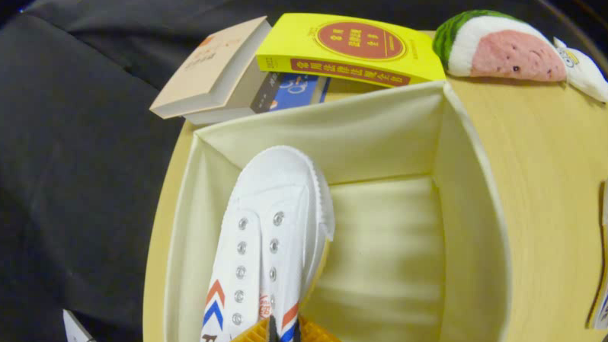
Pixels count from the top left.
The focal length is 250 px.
- Is it the open cream storage box located at (467, 235) or the yellow book located at (349, 50) that's farther from the camera?
[A] the yellow book
[B] the open cream storage box
- [A]
- Is the separation between the beige book located at (212, 68) and the camera under 600 mm?
[A] No
[B] Yes
- [B]
- What depth would a depth sensor at the camera report for pixel (164, 197)?
[A] 1939 mm
[B] 709 mm
[C] 1173 mm
[D] 429 mm
- [D]
- Is pixel (169, 280) at a shallower depth than pixel (389, 253)?
[A] No
[B] Yes
- [B]
- Pixel (248, 47) or pixel (446, 240): which one is nearer the camera?
[A] pixel (248, 47)
[B] pixel (446, 240)
- [B]
- Guess how far pixel (401, 305) is from the lens.
[A] 405 mm
[B] 192 mm
[C] 91 mm
- [B]
- How far back from the lens is pixel (205, 164)?
[A] 309 mm
[B] 485 mm
[C] 763 mm
[D] 196 mm
- [D]
